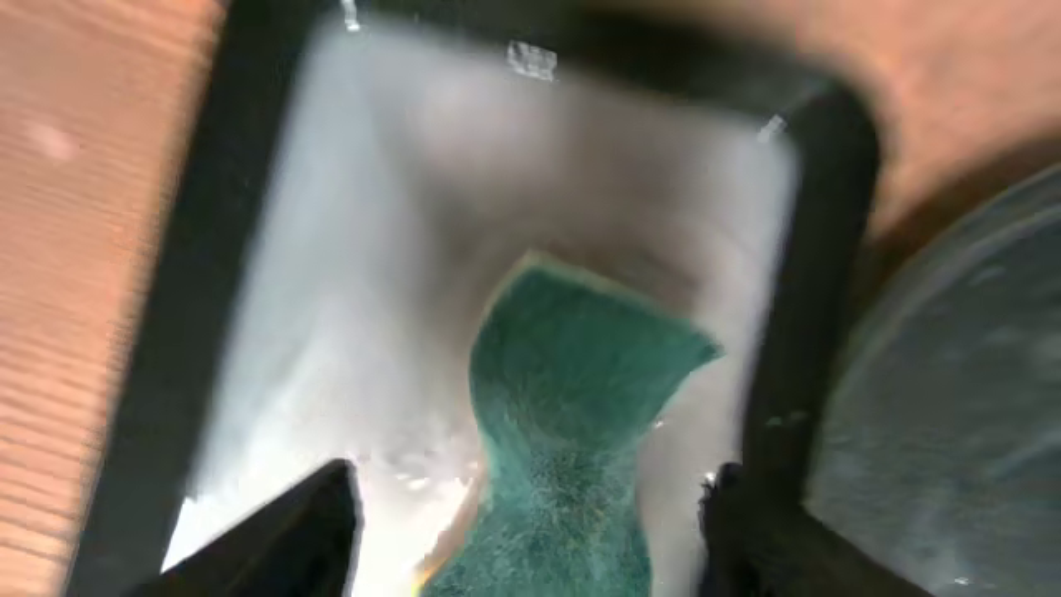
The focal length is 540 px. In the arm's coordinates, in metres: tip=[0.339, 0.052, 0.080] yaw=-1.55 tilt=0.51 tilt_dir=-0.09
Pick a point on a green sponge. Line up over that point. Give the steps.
Green sponge: pixel (584, 357)
Spot straight below the gripper: (518, 430)
Gap right in the image: about 0.017 m
Gap up in the image: about 0.021 m
Image right, in the arm's axes = (cos(yaw), sin(yaw)) = (cos(-1.55), sin(-1.55)) = (0.021, -1.000)
Image up, in the arm's axes = (-sin(yaw), cos(yaw)) = (1.000, 0.021)
Move = gap right * image right + gap up * image up = 0.017 * (0.021, -1.000) + 0.021 * (1.000, 0.021) = (0.021, -0.017) m
New position = tip + move = (0.339, 0.052) + (0.021, -0.017) = (0.360, 0.035) m
Distance to move = sqrt(0.021^2 + (-0.017)^2) = 0.027 m
Already lined up (within 0.02 m)? 0.027 >= 0.02, so no
